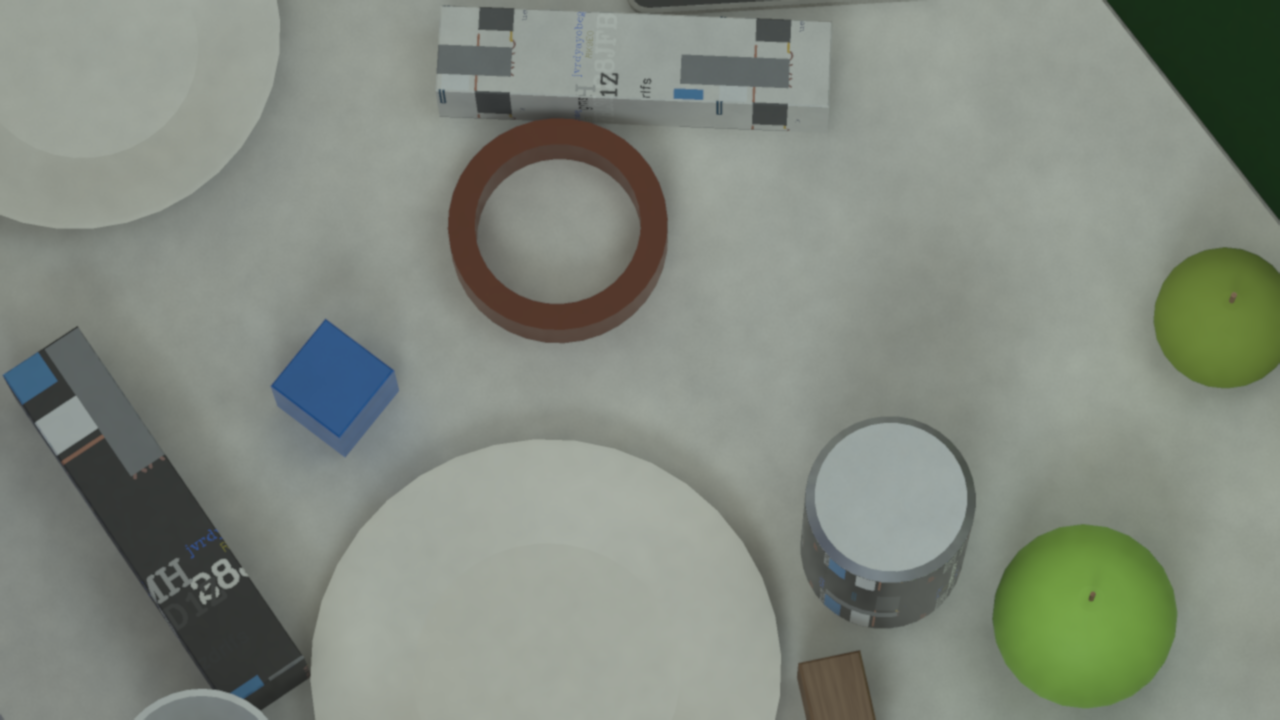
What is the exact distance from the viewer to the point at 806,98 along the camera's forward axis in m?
2.241

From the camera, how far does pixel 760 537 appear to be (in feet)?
7.321

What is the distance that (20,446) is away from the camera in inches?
88.43

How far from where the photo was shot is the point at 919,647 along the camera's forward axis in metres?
2.218

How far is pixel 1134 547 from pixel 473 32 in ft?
1.264

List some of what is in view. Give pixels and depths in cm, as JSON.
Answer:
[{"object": "can", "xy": [886, 521], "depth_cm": 212.0}, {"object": "box", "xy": [634, 68], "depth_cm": 224.5}]

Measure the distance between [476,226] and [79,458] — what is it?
0.214 m

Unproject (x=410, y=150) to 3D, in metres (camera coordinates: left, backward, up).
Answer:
(0.107, -2.279, 0.097)

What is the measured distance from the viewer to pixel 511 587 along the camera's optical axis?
2.223m

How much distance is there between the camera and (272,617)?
217.9 cm

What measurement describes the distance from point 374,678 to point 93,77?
0.317m

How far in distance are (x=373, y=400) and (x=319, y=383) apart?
0.026m

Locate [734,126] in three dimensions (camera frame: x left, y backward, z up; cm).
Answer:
(-4.4, -227.5, 10.8)

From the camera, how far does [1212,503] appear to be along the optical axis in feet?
7.326

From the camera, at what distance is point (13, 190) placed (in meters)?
2.259
